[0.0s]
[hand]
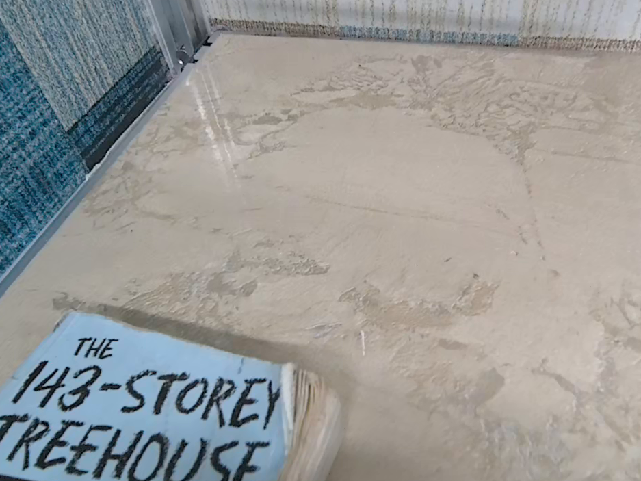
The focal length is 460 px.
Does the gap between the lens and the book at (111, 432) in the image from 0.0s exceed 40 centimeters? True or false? false
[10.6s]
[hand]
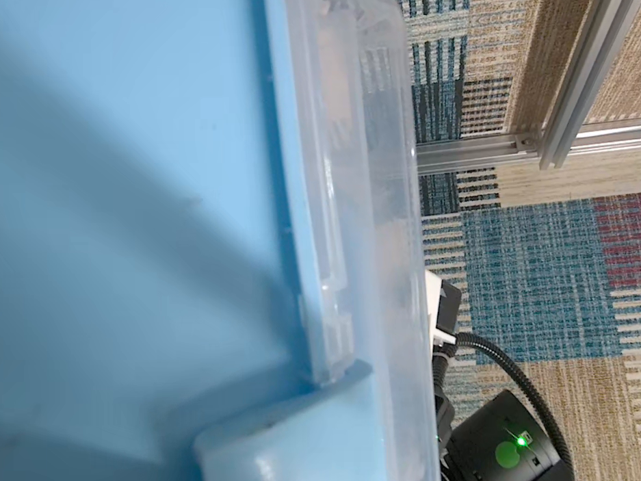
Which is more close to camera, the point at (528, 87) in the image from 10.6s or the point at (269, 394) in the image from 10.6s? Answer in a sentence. Between the point at (528, 87) in the image from 10.6s and the point at (269, 394) in the image from 10.6s, the one that comes first in depth is the point at (269, 394) in the image from 10.6s.
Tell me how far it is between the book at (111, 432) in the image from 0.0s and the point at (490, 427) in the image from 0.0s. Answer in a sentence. The book at (111, 432) in the image from 0.0s and the point at (490, 427) in the image from 0.0s sit about 13.6 centimeters from each other.
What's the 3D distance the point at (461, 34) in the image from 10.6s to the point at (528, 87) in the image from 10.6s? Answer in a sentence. The point at (461, 34) in the image from 10.6s and the point at (528, 87) in the image from 10.6s sit about 13.6 centimeters from each other.
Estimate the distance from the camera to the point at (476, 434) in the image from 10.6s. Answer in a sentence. Along the camera's viewing axis, the point at (476, 434) in the image from 10.6s is 28.7 centimeters out.
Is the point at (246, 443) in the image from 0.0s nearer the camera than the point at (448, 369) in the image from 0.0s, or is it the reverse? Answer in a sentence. Of the point at (246, 443) in the image from 0.0s and the point at (448, 369) in the image from 0.0s, the shallower in depth is the point at (246, 443) in the image from 0.0s.
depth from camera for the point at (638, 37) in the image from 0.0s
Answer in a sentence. The range from the camera to the point at (638, 37) in the image from 0.0s is 35.6 centimeters.
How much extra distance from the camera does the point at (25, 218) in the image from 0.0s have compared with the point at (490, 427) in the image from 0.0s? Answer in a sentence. The depth of the point at (25, 218) in the image from 0.0s exceeds that of the point at (490, 427) in the image from 0.0s by 18.0 centimeters.
